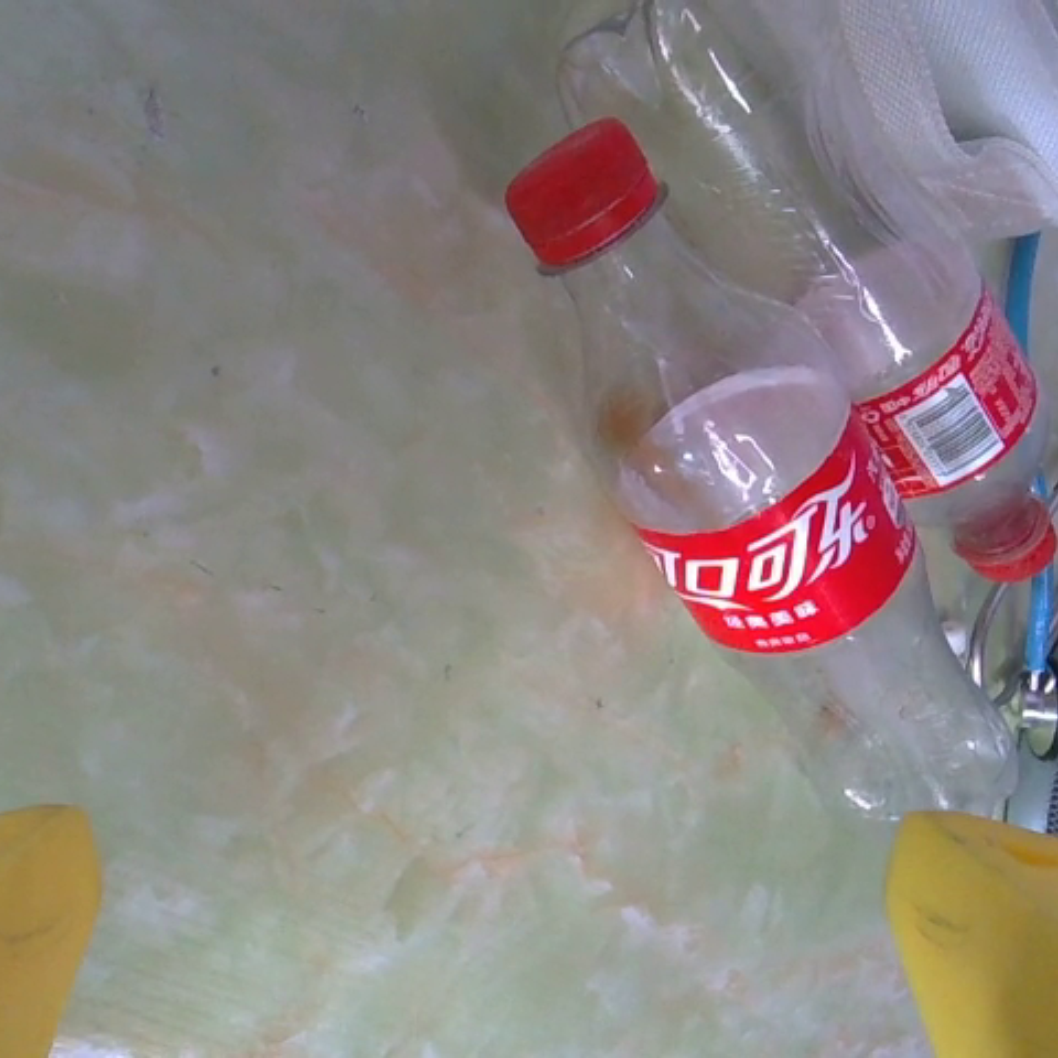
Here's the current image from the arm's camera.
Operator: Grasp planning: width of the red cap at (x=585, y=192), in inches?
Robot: ~1.1 in
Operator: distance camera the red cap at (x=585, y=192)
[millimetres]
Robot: ~174 mm
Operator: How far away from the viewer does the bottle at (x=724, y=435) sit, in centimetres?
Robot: ~19.3 cm
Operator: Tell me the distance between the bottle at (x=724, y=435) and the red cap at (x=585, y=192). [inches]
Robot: ~2.4 in
